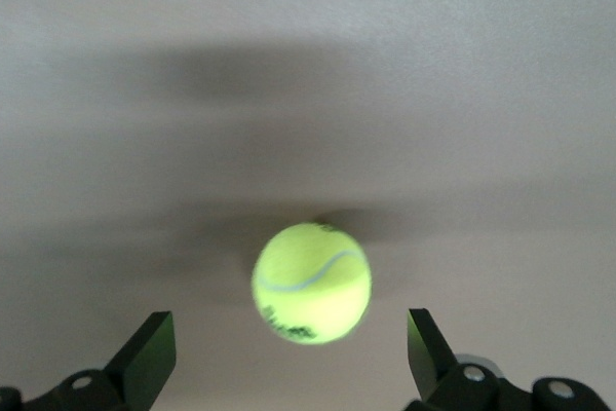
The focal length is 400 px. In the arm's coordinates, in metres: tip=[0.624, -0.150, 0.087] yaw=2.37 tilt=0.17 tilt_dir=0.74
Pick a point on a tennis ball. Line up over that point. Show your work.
Tennis ball: pixel (311, 283)
Going straight down, the gripper lands at: (296, 264)
Offset right in the picture ≈ 0.008 m
Offset up in the picture ≈ -0.007 m
Picture right, in the arm's axes = (cos(yaw), sin(yaw)) = (cos(2.37), sin(2.37)) = (-0.717, 0.697)
Picture up, in the arm's axes = (-sin(yaw), cos(yaw)) = (-0.697, -0.717)
Move = offset right × picture right + offset up × picture up = 0.008 × (-0.717, 0.697) + (-0.007) × (-0.697, -0.717) = (-0.001, 0.011) m
New position = tip + move = (0.624, -0.150) + (-0.001, 0.011) = (0.623, -0.139) m
Distance to move = √((-0.001)² + 0.011²) = 0.011 m
Already lined up (within 0.02 m)? 0.011 < 0.02, so yes
